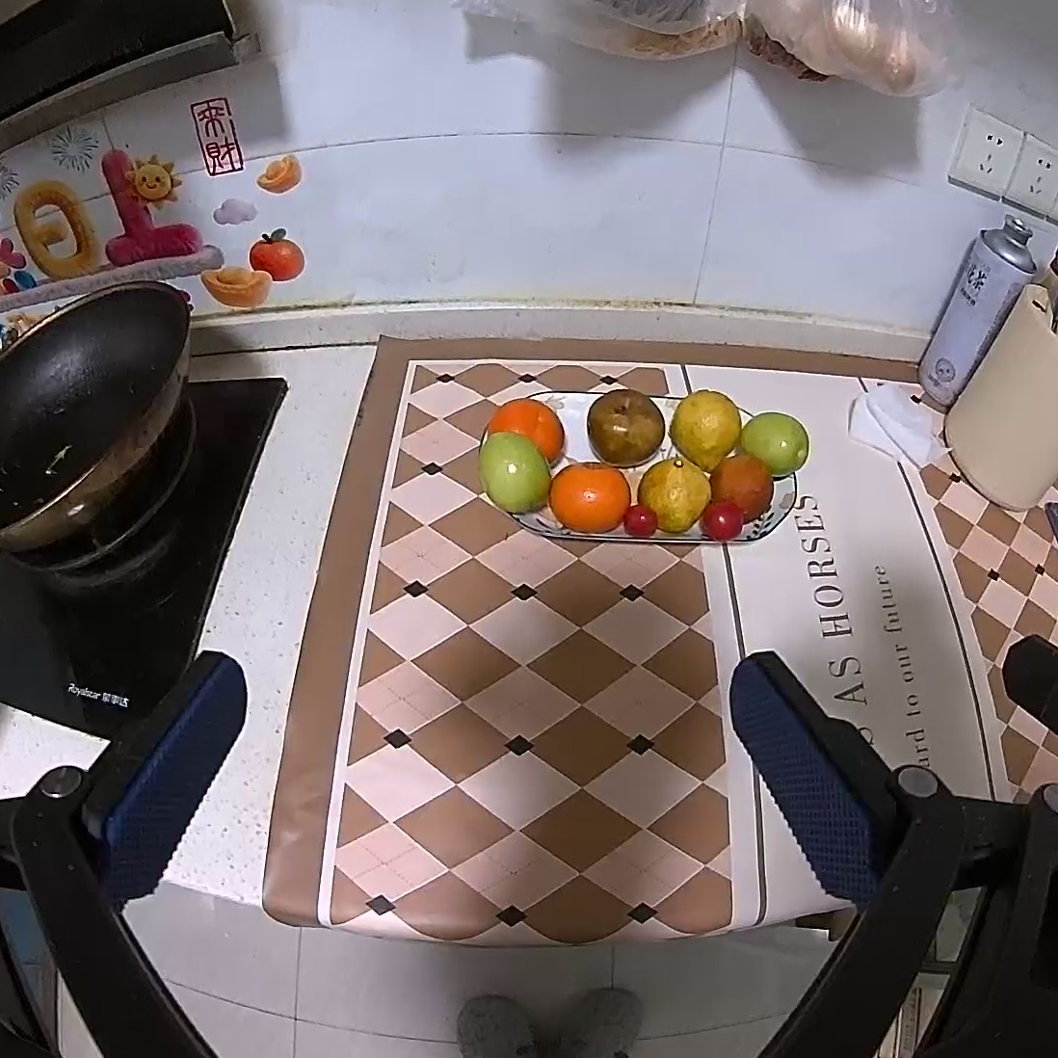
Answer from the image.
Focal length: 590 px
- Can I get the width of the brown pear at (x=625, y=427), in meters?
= 0.064
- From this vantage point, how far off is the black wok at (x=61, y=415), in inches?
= 19.8
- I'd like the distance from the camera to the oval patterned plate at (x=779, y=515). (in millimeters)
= 448
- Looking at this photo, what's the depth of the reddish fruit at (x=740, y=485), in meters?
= 0.433
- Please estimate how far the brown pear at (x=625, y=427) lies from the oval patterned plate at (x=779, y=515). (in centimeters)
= 14.9
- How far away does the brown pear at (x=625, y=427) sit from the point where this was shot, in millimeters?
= 469
